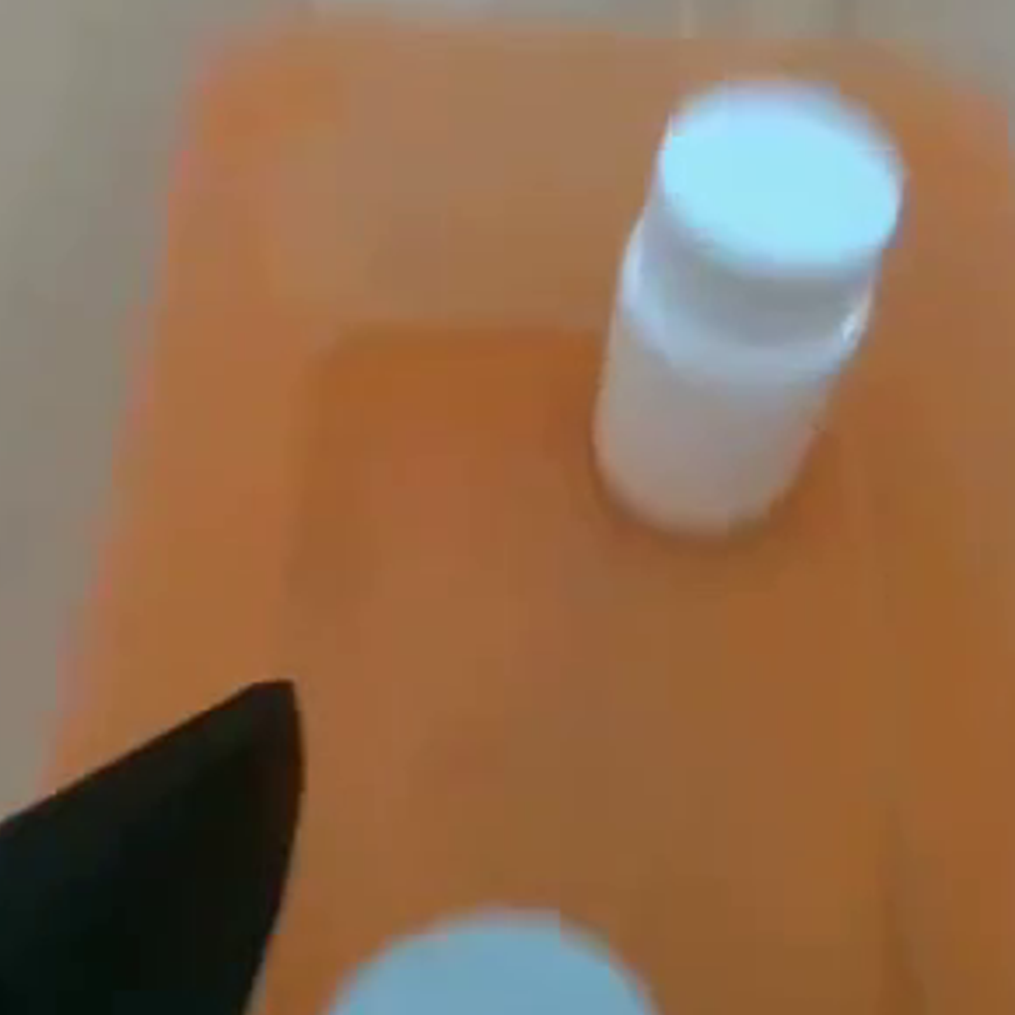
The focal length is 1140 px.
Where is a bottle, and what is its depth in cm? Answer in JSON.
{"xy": [775, 208], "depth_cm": 16.1}
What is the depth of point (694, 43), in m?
0.284
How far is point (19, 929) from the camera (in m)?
0.061
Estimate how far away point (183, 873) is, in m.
0.080
